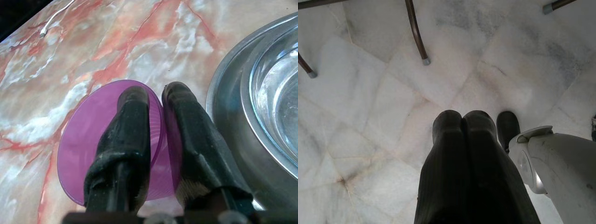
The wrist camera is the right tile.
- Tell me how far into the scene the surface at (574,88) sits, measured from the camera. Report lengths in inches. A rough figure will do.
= 23
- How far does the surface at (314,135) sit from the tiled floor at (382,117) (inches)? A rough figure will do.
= 12
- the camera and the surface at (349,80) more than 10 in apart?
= yes
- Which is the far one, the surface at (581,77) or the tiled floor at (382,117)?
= tiled floor at (382,117)
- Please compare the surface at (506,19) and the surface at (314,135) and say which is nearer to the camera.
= surface at (506,19)
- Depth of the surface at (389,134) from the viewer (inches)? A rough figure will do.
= 27
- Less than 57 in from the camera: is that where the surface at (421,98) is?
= yes
